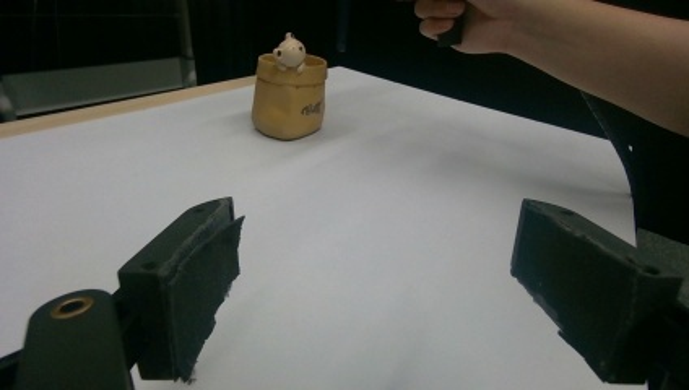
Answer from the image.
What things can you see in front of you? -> I see a tan pouch-shaped container with a small pale animal-like figure at its rim, a white tabletop, a person's hand and forearm, and my dark gripper jaws.
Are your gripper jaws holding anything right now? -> No, there is nothing between my gripper jaws.
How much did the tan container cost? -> Can't tell from the photo.
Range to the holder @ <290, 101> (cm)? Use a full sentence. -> In this image, the depth of the holder @ <290, 101> is roughly 36.3 centimetres.
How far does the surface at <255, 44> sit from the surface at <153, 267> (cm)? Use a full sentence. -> The distance separating the surface at <153, 267> and the surface at <255, 44> is roughly 171.0 centimetres.
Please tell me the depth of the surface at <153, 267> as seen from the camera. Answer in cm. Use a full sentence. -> The camera is separated from the surface at <153, 267> by 6.5 centimetres.
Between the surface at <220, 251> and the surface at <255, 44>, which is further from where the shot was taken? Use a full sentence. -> For the surface at <255, 44> versus the surface at <220, 251>, the deeper object is the surface at <255, 44>.
